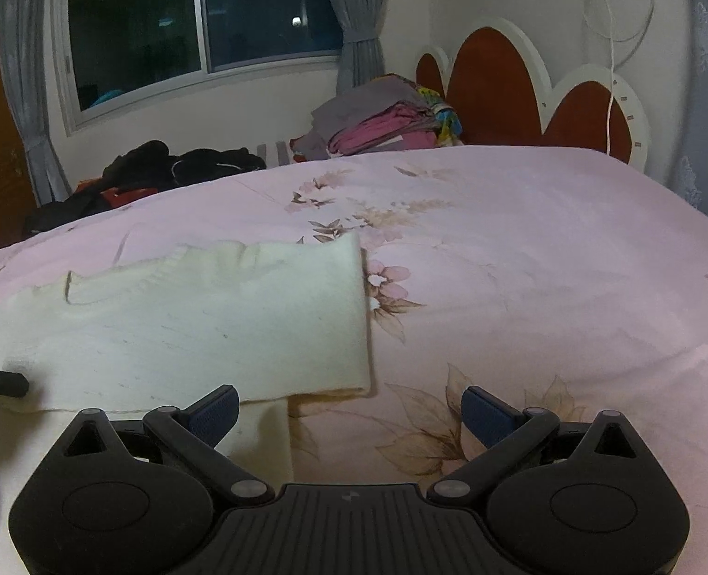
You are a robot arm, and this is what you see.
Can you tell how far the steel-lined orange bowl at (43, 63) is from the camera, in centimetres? I can't find the steel-lined orange bowl in this picture.
i need the depth for the sweater at (212, 319)
Report lengths in centimetres. Somewhere near 23.9 cm.
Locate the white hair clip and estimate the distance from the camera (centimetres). I can't spot any white hair clip.
